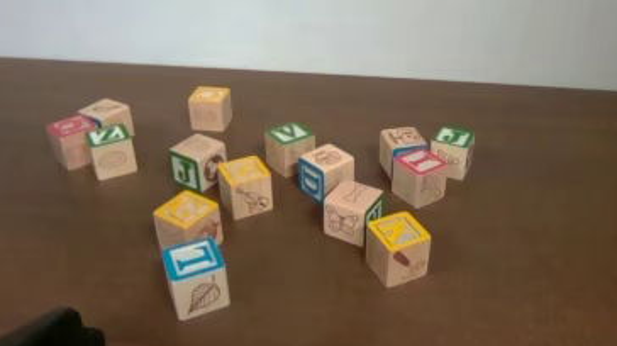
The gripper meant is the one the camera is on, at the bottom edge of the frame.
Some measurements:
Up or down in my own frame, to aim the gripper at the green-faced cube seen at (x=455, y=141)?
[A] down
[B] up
A
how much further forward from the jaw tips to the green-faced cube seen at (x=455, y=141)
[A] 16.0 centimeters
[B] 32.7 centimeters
B
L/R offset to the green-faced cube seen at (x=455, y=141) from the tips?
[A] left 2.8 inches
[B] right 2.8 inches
B
